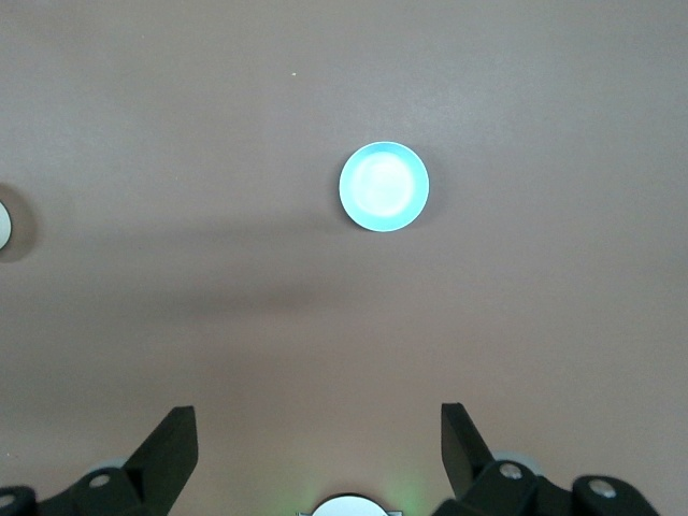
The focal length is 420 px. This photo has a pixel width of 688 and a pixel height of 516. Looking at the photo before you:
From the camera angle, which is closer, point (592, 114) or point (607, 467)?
point (592, 114)

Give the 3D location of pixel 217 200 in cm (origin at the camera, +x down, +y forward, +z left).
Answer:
(-8.7, 60.7, 18.8)

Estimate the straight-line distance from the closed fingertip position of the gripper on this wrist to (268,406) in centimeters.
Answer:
56.1

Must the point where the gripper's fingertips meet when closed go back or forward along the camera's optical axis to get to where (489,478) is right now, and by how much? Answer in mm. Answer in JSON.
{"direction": "back", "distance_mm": 62}

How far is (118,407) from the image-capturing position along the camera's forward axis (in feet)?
2.26

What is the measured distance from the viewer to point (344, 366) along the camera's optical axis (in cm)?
66.1

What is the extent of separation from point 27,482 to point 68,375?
23.0 centimetres

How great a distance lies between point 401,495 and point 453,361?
0.26 meters

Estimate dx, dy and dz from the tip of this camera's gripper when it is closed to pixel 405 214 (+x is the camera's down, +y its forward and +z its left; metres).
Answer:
(-0.123, 0.422, -0.094)

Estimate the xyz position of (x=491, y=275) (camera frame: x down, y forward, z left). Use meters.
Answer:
(0.024, 0.621, -0.217)

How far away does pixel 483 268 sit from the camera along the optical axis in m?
0.62

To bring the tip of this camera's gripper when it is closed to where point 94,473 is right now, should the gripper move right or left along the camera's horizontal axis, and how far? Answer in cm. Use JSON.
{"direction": "left", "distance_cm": 5.4}

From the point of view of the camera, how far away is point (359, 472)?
0.70 meters

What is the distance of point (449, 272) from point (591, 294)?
0.22 meters

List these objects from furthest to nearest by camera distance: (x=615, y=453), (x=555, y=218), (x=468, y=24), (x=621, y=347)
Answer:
(x=615, y=453)
(x=621, y=347)
(x=555, y=218)
(x=468, y=24)

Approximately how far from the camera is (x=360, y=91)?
1.868 feet

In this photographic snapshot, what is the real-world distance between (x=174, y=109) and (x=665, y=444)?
927 millimetres

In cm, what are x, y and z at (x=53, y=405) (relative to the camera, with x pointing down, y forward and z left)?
(24.5, 69.1, 49.3)

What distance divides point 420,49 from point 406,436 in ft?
1.94

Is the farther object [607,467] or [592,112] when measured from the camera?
[607,467]

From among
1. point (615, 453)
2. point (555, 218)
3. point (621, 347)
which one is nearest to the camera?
point (555, 218)

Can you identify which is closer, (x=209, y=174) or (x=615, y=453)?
(x=209, y=174)

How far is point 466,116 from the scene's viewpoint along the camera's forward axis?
57.3 cm

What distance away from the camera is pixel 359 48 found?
1.827ft

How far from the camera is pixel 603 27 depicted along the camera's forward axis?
542 millimetres

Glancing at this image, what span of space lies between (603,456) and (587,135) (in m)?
0.52

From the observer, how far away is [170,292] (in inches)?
25.25
